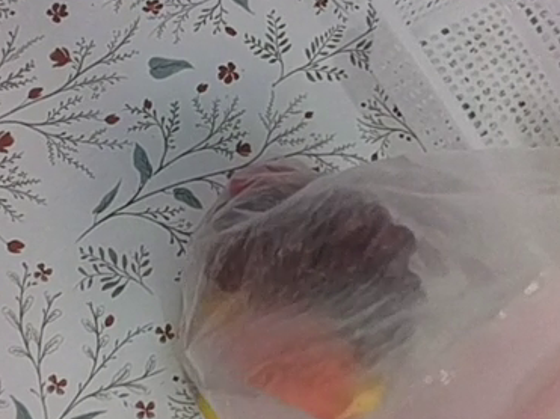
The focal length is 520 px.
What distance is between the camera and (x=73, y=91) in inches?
13.56

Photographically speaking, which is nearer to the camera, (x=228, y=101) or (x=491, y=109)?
(x=228, y=101)

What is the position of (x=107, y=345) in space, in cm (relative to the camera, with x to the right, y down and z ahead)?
(-11.5, 9.0, 32.2)

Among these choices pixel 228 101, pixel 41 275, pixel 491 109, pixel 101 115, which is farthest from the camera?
pixel 491 109

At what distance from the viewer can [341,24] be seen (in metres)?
0.410

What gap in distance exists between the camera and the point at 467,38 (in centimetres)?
44.1

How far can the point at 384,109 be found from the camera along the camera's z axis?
40.6 cm

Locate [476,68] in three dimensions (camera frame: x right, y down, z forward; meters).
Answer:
(0.178, -0.131, 0.437)

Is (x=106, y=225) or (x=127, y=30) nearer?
(x=106, y=225)

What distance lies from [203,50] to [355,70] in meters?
0.123

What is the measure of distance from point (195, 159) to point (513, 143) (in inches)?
11.13

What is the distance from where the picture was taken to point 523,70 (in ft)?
1.486

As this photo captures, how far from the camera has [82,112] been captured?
344 millimetres

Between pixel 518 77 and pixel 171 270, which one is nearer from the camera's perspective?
pixel 171 270

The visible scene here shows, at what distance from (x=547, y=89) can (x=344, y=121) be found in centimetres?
22.9

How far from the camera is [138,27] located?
0.365m

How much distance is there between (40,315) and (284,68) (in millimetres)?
254

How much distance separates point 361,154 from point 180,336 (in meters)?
0.192

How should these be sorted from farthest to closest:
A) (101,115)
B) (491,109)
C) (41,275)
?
(491,109) > (101,115) > (41,275)

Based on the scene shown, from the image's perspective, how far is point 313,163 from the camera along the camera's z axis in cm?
38.1

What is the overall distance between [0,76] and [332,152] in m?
0.257

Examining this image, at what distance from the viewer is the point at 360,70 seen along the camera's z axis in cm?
40.7

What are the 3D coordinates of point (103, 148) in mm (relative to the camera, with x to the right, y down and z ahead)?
(-123, -43, 344)
